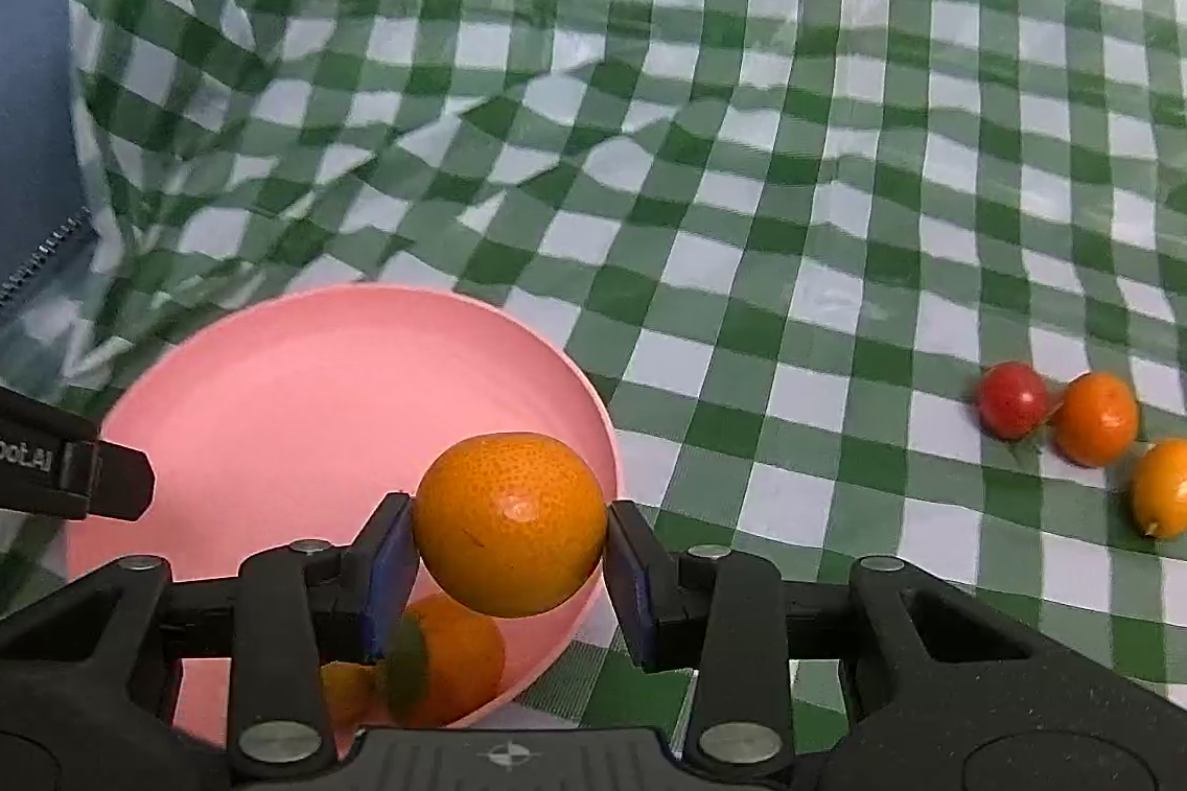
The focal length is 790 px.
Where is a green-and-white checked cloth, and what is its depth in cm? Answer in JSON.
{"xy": [824, 25], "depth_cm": 45.0}
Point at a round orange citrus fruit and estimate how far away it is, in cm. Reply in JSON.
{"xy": [511, 511], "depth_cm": 13.0}
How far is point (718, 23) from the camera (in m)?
0.473
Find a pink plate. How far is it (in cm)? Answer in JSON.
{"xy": [302, 408], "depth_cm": 30.7}
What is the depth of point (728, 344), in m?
0.333
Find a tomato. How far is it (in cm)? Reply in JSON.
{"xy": [1010, 398], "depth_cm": 27.4}
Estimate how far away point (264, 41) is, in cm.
47.6
